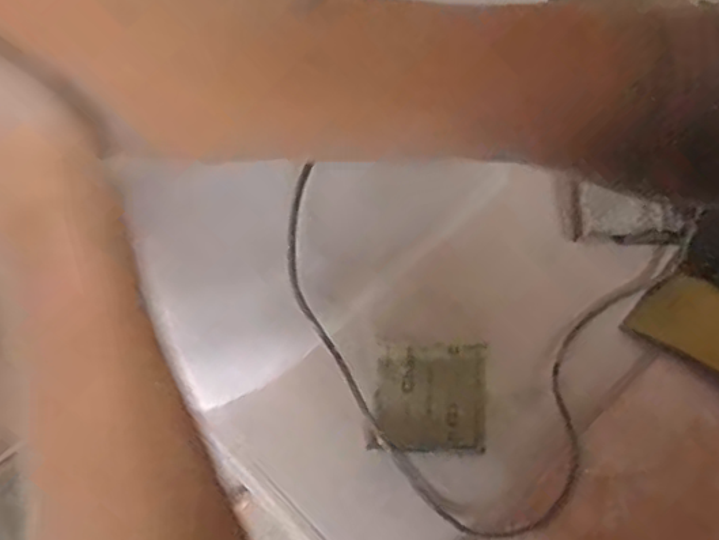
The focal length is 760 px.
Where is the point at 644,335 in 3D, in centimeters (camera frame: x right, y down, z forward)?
(29.2, 6.8, 74.4)

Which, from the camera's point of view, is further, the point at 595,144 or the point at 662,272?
the point at 662,272

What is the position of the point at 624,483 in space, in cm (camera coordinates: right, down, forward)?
(25.0, 20.3, 68.8)

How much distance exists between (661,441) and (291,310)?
37.3cm

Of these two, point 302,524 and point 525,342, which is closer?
point 302,524

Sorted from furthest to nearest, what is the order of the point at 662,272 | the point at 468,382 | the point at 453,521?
the point at 662,272 > the point at 468,382 > the point at 453,521

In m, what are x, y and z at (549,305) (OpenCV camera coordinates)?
(0.217, 0.041, 0.841)

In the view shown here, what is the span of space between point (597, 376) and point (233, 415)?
1.161ft

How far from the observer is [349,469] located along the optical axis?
718 millimetres

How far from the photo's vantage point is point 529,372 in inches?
33.04

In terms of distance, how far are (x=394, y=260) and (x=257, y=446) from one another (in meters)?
0.247

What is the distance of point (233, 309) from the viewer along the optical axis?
0.646 meters

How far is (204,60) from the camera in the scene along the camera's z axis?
0.831ft

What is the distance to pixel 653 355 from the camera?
72.9cm

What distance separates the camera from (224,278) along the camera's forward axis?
628mm

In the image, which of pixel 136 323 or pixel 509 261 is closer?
pixel 136 323

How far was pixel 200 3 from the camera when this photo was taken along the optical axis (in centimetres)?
24.5

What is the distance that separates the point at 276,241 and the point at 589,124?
14.17 inches

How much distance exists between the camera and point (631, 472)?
0.691m

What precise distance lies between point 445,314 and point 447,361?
0.091 m

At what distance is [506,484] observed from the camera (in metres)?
0.689

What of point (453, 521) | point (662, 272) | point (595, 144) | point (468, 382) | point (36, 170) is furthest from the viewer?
point (662, 272)

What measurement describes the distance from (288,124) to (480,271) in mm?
594
